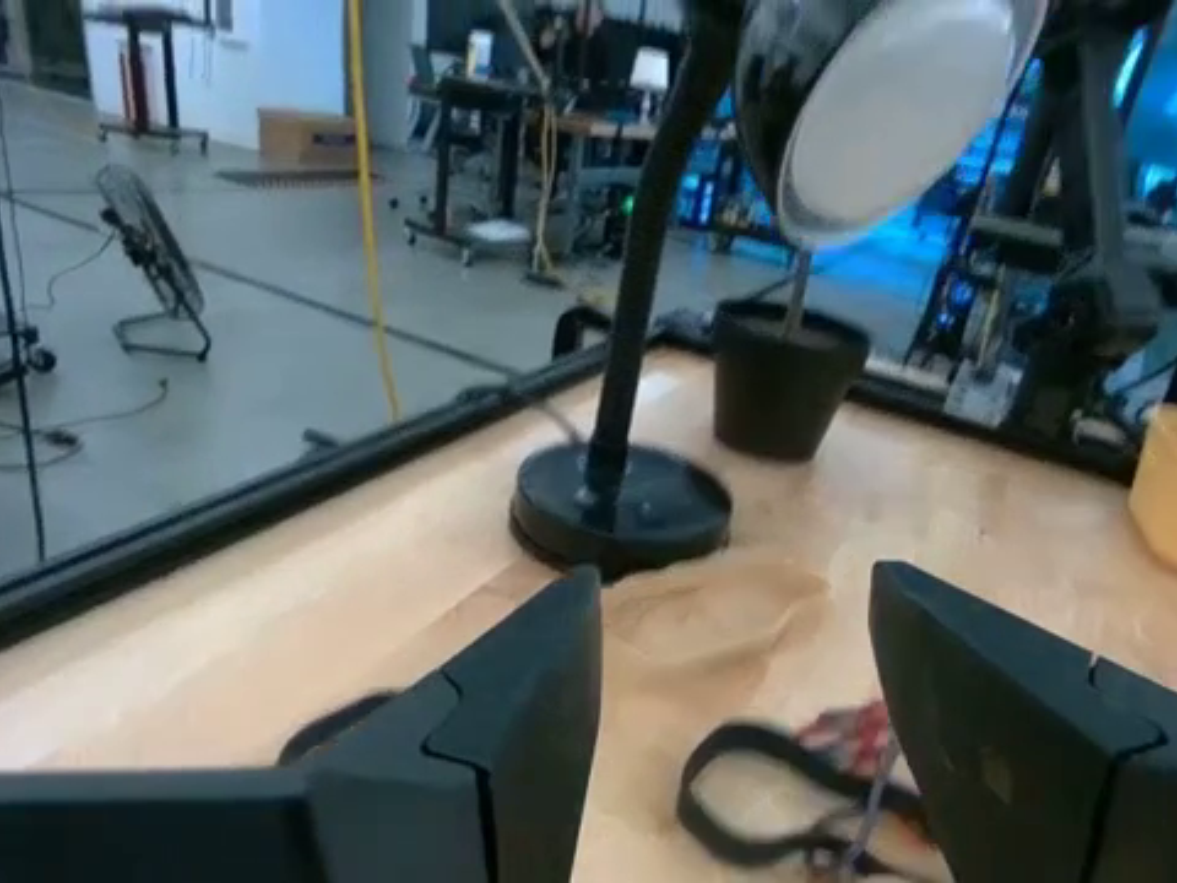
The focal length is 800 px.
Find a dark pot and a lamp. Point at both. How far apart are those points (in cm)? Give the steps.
Dark pot: pixel (785, 378), depth ≈ 55.0 cm
Lamp: pixel (874, 77), depth ≈ 27.1 cm
Gap in the image plane ≈ 8.0 cm
Depth gap = 55.0 - 27.1 = 27.9 cm
Total distance = sqrt(gap in the image plane^2 + depth gap^2) = sqrt(8.0^2 + 27.9^2) = 29.0 cm
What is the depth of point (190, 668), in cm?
30.8
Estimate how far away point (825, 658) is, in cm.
38.4
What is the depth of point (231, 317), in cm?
308.2
